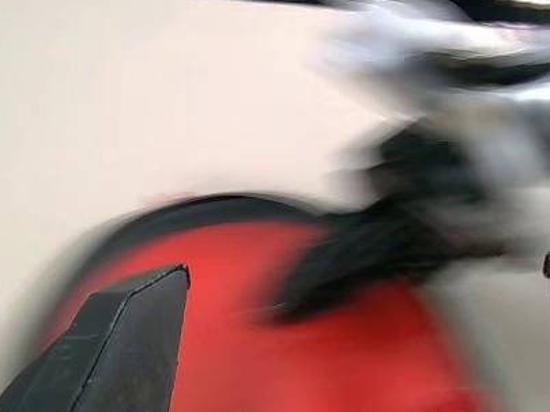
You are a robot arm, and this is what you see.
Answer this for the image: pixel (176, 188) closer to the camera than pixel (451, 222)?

no

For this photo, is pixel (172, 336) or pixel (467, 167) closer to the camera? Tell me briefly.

Pixel (172, 336), it seems.

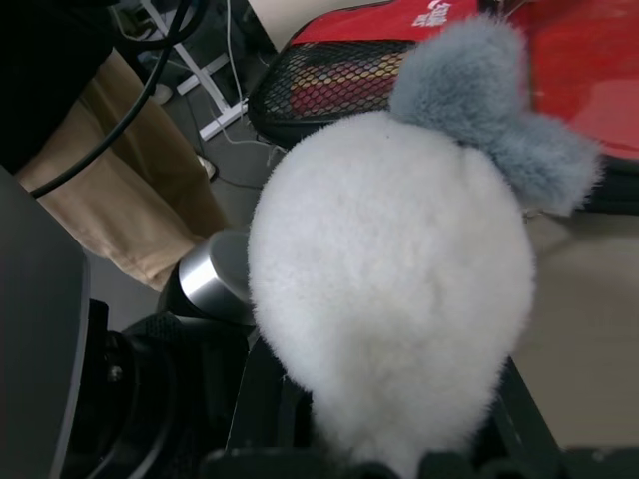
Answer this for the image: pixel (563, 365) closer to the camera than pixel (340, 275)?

no

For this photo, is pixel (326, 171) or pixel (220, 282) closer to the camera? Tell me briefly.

Pixel (326, 171), it seems.

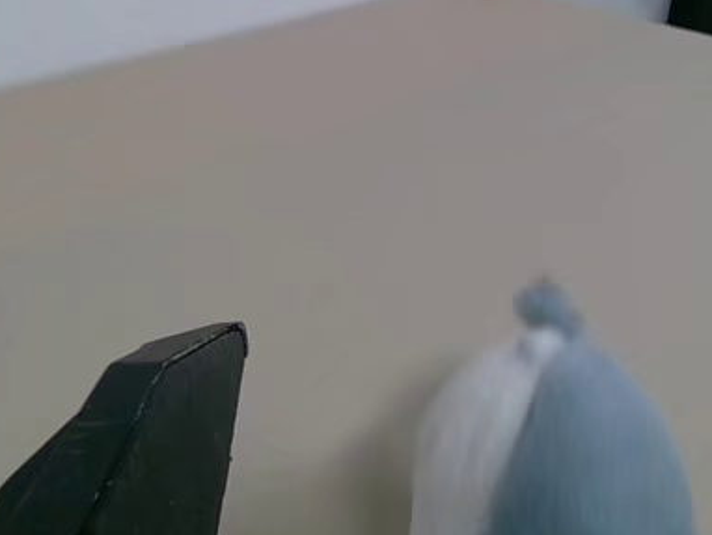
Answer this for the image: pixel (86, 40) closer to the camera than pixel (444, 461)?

no

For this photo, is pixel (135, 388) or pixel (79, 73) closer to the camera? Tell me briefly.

Pixel (135, 388), it seems.

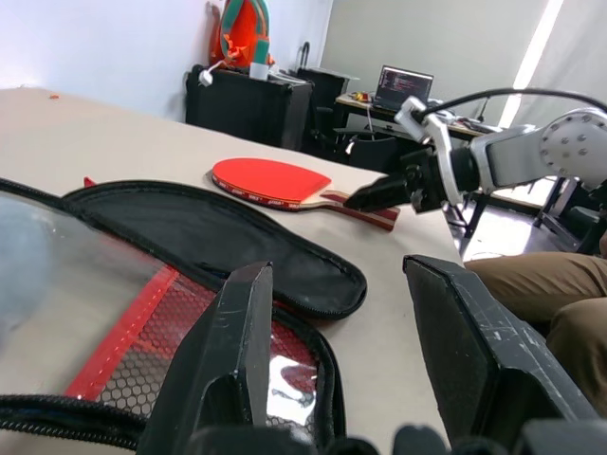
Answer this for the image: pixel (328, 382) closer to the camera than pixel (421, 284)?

no

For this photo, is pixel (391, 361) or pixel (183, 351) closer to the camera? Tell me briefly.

Pixel (183, 351), it seems.

